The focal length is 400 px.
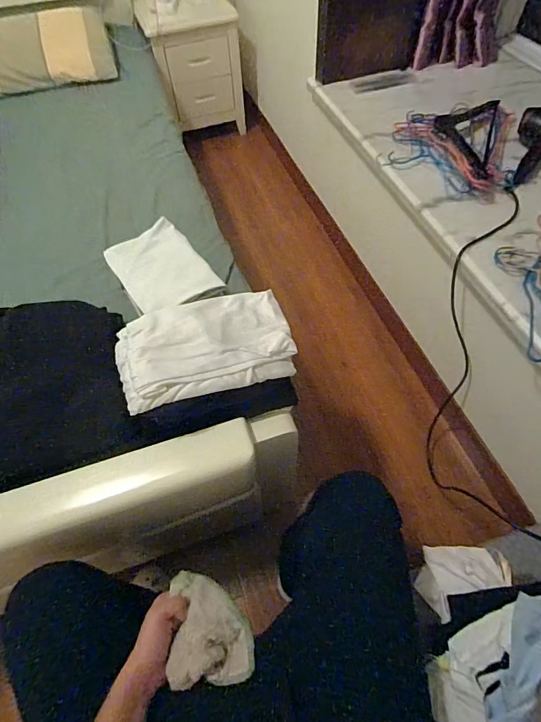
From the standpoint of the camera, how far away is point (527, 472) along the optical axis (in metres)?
0.888

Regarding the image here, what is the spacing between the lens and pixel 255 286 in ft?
4.815

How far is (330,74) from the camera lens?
4.366 ft

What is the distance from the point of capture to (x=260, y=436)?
65.2 centimetres

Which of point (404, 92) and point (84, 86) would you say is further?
point (84, 86)

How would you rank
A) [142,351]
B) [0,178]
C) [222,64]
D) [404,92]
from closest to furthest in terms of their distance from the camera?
[142,351], [0,178], [404,92], [222,64]

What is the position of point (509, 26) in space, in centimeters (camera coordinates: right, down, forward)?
(84.2, -118.0, 139.2)

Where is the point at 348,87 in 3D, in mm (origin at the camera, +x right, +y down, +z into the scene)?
(256, -894, 1294)

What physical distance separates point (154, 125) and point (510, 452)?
1.375 metres

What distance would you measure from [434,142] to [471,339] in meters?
0.538

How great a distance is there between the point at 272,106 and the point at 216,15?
1.401 feet

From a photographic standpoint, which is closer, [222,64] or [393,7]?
[393,7]

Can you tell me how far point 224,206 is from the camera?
180.4 cm

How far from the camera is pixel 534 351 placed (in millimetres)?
722

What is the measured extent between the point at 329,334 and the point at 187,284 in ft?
2.306

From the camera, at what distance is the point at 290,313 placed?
4.549 ft

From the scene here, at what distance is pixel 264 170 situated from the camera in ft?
6.443

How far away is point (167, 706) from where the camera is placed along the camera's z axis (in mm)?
466

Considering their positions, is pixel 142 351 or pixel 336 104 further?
pixel 336 104

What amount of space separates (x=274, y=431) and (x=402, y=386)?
26.30 inches

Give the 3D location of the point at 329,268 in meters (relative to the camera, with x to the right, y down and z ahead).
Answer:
(0.229, -0.355, 1.522)

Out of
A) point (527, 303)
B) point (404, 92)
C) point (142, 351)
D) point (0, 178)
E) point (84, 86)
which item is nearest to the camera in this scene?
point (142, 351)

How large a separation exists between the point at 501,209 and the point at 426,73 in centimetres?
73.3
